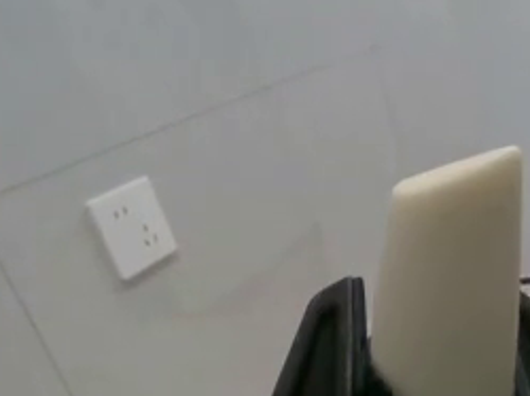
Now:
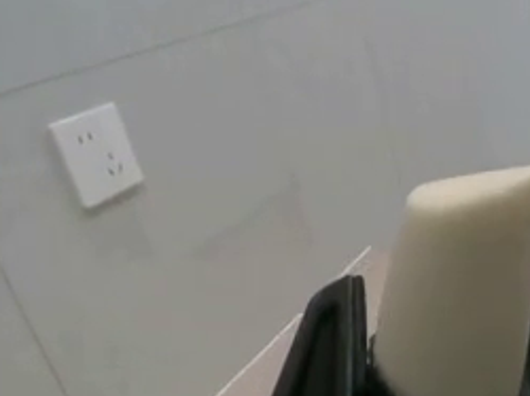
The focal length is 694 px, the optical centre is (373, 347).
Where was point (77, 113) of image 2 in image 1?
[112, 189]
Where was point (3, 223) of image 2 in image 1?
[45, 300]
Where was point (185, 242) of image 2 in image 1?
[218, 305]
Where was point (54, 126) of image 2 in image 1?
[91, 203]
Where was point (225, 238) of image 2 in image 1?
[257, 298]
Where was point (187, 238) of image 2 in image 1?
[220, 301]
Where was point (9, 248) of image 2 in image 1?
[52, 324]
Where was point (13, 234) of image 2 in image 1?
[55, 310]
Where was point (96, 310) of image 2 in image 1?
[136, 378]
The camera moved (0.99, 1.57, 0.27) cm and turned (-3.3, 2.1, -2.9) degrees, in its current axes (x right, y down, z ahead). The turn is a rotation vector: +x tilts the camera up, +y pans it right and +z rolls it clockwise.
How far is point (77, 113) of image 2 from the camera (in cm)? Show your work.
Same point in image 1: (112, 189)
Lens distortion: small
Corrected for the turn = (112, 189) rotated by (3.3, -2.1, 2.9) degrees = (88, 130)
Shift in y = 130 - 113 = 17 px
Pixels from centre = 130 - 347 = -217 px
Depth = (focal length * move down - pixels from centre * move ahead) / shift = (694 * 1.57 - (-217) * 0.27) / 17 = (1089.58 - (-58.59)) / 17 = 1148.17 / 17 = 67.5 cm
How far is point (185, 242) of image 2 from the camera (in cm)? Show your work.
Same point in image 1: (218, 305)
Lens distortion: small
Corrected for the turn = (218, 305) rotated by (3.3, -2.1, 2.9) degrees = (194, 256)
Shift in y = 256 - 242 = 14 px
Pixels from centre = 256 - 347 = -91 px
Depth = (focal length * move down - pixels from centre * move ahead) / shift = (694 * 1.57 - (-91) * 0.27) / 14 = (1089.58 - (-24.57)) / 14 = 1114.15 / 14 = 79.6 cm
